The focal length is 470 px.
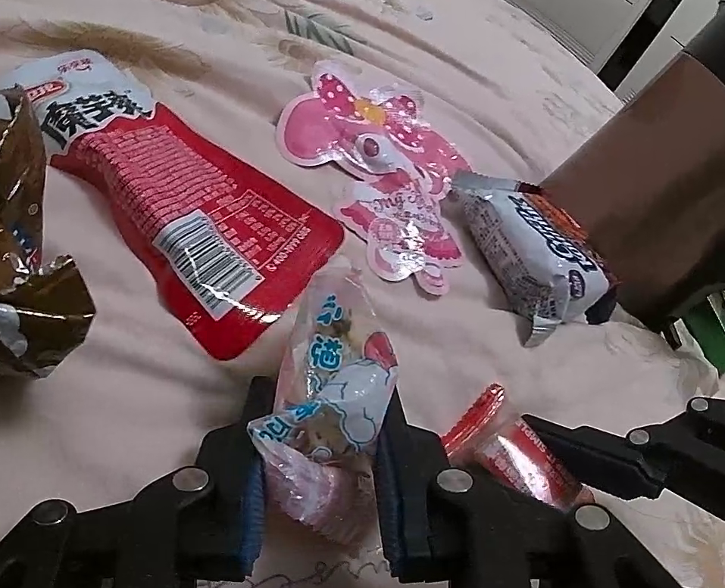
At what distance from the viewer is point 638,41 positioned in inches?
55.23

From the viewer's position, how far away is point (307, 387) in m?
0.10

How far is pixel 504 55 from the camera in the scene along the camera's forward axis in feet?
1.80

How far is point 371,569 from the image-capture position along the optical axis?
4.03 inches

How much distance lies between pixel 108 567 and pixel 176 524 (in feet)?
0.06

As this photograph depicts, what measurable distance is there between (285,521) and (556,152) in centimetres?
38.5

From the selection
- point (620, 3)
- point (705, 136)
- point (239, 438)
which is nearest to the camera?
point (239, 438)

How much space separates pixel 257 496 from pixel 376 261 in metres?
0.10

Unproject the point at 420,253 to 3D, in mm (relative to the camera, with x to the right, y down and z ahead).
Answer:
(22, -15, 178)

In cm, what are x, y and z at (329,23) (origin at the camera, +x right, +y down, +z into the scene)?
(-2.0, -19.2, 29.1)

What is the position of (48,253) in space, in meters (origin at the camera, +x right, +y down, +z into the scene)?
(-0.086, -0.010, 0.106)

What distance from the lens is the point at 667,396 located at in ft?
0.70

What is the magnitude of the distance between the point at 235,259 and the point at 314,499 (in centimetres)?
7.4

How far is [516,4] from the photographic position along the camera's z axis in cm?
179.9

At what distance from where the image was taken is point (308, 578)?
0.10 meters

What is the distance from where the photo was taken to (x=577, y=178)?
29.5 cm

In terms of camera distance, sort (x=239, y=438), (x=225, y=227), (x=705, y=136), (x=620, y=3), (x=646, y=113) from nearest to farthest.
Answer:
(x=239, y=438)
(x=225, y=227)
(x=705, y=136)
(x=646, y=113)
(x=620, y=3)

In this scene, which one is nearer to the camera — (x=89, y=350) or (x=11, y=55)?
(x=89, y=350)

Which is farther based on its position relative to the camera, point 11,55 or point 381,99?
point 381,99

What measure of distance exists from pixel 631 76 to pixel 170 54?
1900mm

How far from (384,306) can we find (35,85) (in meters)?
0.15

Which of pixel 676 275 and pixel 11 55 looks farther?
pixel 676 275

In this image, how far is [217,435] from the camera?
9.2 centimetres
